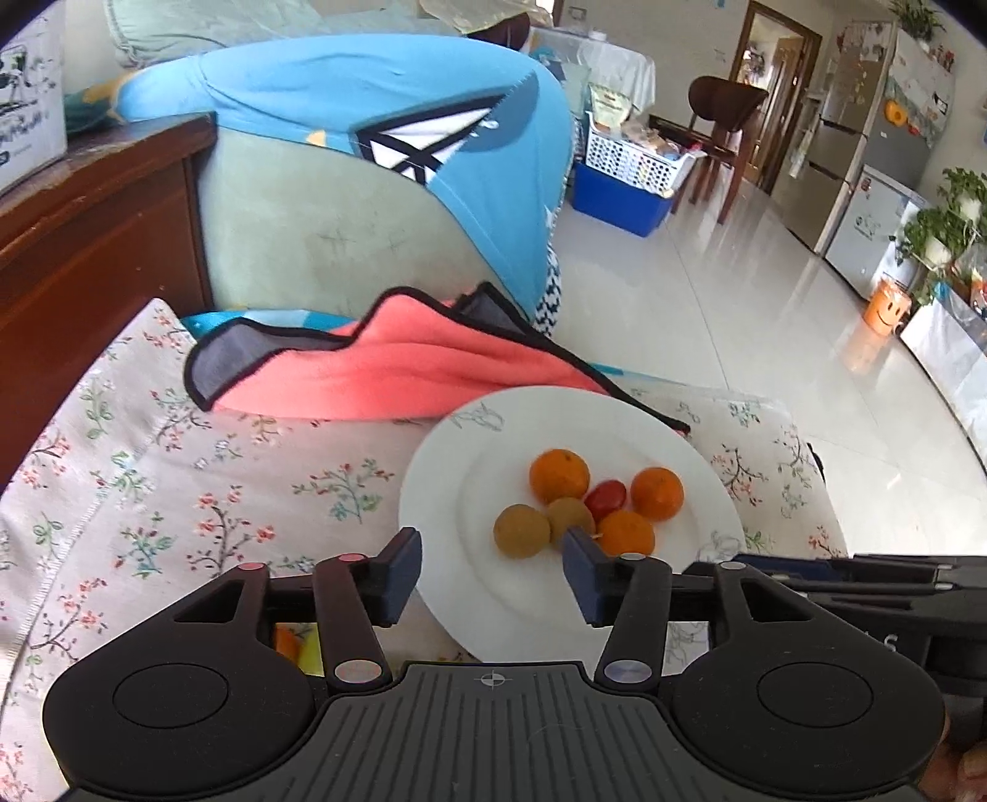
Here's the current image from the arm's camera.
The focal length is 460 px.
Because of the floral cloth seen at (139,496), which side of the frame is the risky lane, right or left?
left
Would shoving the floral cloth seen at (139,496) leftward bring it closer to the middle of the picture?
no
